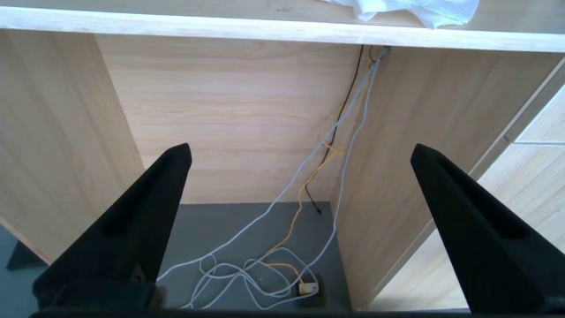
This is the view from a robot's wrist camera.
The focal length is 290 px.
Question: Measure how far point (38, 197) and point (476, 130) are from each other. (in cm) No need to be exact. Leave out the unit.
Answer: 83

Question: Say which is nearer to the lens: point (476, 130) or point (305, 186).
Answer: point (476, 130)

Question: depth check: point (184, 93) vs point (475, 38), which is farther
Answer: point (184, 93)

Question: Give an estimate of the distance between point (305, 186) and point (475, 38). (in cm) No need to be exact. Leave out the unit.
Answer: 100

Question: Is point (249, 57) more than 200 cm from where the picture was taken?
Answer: no

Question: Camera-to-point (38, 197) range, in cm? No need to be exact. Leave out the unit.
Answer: 58

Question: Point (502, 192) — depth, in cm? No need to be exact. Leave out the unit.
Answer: 53

